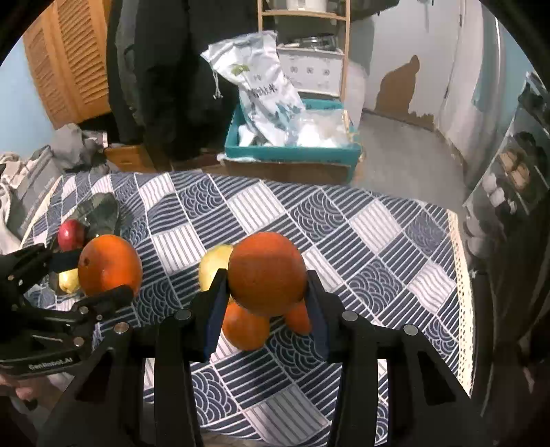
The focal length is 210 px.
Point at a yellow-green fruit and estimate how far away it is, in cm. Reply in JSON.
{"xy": [216, 258], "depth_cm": 25.3}
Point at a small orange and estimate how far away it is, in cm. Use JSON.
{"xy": [109, 263], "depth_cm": 12.9}
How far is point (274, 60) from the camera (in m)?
0.484
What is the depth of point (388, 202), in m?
0.336
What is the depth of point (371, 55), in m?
0.678
